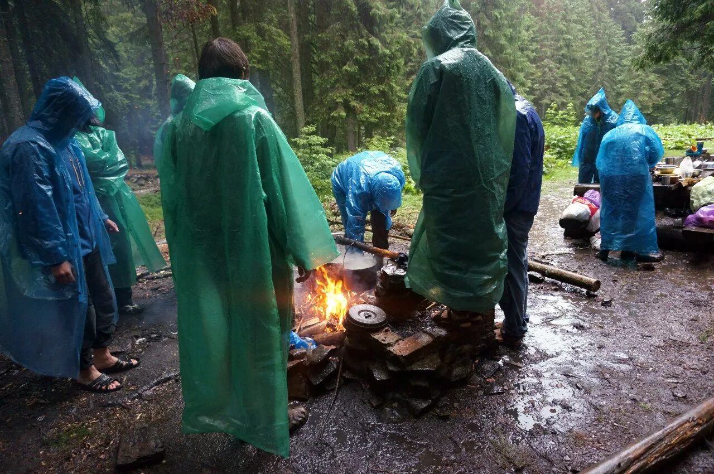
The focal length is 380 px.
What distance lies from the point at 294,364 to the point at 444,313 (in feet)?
4.56

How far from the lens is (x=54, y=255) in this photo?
2.77 m

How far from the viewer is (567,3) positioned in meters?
30.1

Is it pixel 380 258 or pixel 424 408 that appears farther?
pixel 380 258

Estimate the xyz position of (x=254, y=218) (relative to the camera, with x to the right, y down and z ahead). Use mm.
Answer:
(-567, -103, 2098)

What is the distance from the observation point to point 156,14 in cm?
875

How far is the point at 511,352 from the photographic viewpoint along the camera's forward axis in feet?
11.8

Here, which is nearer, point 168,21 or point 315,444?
point 315,444

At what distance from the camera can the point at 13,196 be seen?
9.18 ft

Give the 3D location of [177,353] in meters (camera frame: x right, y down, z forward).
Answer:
(-1.82, 1.19, 3.85)

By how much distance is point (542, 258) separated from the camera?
242 inches

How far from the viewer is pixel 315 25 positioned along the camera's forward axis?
1518 cm

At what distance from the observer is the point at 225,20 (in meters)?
15.1

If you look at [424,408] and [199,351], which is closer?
[199,351]

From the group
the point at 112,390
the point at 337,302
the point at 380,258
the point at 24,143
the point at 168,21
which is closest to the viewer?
the point at 24,143

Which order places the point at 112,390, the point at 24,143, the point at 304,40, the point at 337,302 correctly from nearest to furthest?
the point at 24,143
the point at 112,390
the point at 337,302
the point at 304,40

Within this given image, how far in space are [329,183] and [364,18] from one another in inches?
316

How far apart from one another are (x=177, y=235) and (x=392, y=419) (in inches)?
78.9

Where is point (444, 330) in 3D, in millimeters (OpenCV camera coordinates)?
(740, 792, 3209)

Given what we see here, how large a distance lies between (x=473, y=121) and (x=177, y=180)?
6.75ft

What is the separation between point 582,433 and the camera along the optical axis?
8.59ft

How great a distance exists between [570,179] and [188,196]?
517 inches

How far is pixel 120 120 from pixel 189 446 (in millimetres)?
20859
